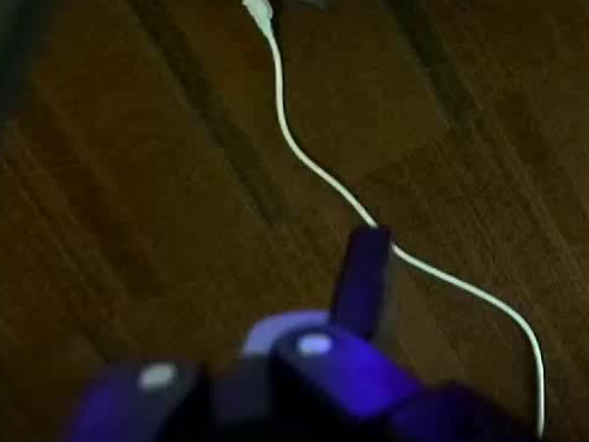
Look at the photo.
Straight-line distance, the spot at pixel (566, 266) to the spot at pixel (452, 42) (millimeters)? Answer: 403
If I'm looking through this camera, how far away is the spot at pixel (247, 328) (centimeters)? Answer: 138.2
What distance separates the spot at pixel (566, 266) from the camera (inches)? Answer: 54.0
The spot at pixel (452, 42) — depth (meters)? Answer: 1.303
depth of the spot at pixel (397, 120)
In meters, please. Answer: 1.326
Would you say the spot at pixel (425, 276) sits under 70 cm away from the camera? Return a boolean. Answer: false
